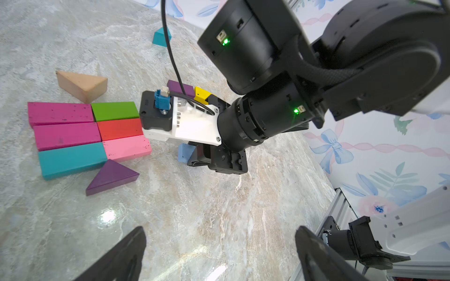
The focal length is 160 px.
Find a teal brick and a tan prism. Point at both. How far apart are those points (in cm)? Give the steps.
Teal brick: at (71, 159), depth ≈ 19.1 cm
Tan prism: at (83, 85), depth ≈ 22.1 cm
Gap across the image ≈ 9.5 cm
Depth gap = 22.1 - 19.1 = 3.0 cm
Distance = √(gap across the image² + depth gap²) = √(9.5² + 3.0²) = 10.0 cm
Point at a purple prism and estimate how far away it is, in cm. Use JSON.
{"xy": [110, 176], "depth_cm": 19.3}
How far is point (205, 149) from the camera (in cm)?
20.1
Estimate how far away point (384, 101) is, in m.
0.110
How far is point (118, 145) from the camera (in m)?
0.227
